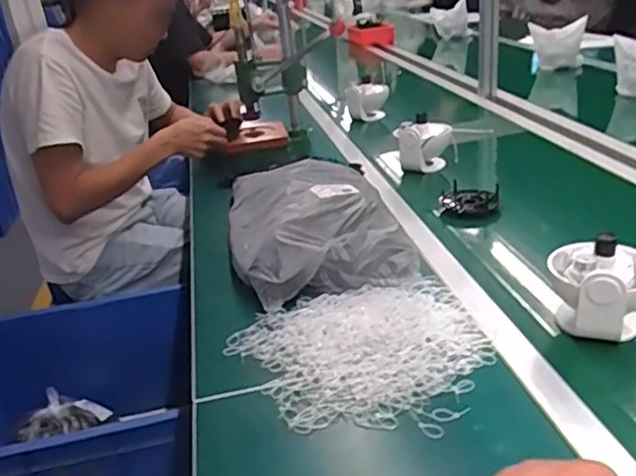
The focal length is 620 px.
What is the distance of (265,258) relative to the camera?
2.804 ft

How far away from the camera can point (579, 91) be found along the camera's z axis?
6.653 ft

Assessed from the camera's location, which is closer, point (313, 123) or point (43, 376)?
point (43, 376)

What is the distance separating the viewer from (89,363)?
1307mm

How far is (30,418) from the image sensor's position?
4.020 feet

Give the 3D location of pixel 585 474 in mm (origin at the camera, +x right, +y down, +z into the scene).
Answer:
(145, 128, 335)

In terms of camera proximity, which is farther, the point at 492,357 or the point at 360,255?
the point at 360,255

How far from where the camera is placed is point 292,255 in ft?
2.800

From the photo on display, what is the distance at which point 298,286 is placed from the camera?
84.9 cm

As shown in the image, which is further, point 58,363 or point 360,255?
point 58,363

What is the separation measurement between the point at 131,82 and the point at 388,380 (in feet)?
3.543

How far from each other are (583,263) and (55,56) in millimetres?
968

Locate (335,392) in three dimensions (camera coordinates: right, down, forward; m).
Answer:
(0.019, 0.166, 0.664)

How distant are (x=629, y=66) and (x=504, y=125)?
33.7cm

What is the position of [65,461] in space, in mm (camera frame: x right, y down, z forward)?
(-374, 332, 916)

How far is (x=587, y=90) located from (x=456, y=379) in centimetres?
167.9

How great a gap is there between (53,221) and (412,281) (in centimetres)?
86.3

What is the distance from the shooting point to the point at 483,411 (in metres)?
0.619

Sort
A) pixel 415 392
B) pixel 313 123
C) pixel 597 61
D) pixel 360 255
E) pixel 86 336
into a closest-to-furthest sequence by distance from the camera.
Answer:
pixel 415 392, pixel 360 255, pixel 86 336, pixel 313 123, pixel 597 61

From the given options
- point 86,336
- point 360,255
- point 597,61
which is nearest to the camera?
point 360,255

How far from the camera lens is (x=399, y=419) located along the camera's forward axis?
0.622m

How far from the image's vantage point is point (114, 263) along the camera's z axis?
1382 millimetres

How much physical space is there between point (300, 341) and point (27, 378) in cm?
81.4
